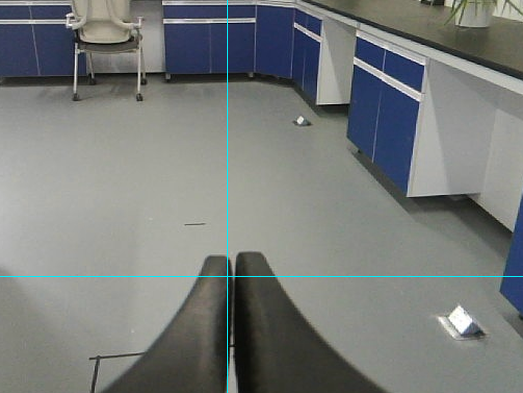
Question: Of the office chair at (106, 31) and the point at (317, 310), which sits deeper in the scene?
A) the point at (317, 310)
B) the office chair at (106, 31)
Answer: B

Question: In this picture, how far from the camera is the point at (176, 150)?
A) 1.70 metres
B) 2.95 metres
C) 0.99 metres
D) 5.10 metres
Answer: B

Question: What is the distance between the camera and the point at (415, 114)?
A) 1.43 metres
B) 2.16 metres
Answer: B

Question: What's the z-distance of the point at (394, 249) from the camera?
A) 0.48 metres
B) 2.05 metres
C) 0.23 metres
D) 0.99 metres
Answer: B

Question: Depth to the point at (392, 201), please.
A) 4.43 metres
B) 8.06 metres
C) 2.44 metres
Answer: C

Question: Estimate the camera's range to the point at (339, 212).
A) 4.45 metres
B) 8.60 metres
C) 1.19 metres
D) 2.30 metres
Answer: D

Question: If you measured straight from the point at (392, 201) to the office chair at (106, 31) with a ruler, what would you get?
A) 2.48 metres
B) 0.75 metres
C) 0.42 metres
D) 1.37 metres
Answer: A

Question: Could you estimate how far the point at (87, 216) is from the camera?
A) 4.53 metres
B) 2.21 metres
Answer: B

